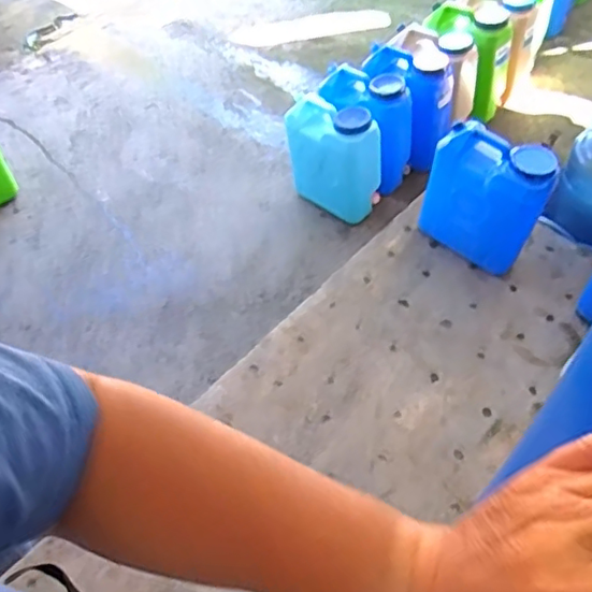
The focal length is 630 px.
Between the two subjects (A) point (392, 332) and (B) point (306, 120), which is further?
(B) point (306, 120)

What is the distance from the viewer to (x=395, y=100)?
2052mm

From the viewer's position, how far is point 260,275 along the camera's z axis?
2.128m

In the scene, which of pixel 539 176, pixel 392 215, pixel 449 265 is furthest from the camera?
pixel 392 215

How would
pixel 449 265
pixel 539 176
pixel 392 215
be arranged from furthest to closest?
pixel 392 215 → pixel 449 265 → pixel 539 176

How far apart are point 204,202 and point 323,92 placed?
2.066 feet

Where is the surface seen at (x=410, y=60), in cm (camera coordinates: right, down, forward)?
(39.7, -81.3, 217.2)

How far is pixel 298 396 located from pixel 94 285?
926 millimetres

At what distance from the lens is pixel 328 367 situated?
177.2 cm

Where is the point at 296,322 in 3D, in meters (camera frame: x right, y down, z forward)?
(0.000, 0.078, 1.853)

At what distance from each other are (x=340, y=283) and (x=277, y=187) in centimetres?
61.2

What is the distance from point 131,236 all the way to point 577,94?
1895 mm

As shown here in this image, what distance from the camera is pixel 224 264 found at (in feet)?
7.141

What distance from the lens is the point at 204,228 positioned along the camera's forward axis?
2.274 metres

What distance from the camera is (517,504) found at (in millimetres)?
312

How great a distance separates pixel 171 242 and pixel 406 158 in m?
0.895

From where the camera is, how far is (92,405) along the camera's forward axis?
384 mm

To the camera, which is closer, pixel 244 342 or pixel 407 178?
pixel 244 342

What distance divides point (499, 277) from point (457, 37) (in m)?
0.868

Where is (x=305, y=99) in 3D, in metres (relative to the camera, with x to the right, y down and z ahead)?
(0.032, -0.656, 2.093)

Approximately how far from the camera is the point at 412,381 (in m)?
1.731

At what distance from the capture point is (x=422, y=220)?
2018 millimetres

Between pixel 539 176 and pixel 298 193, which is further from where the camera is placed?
pixel 298 193
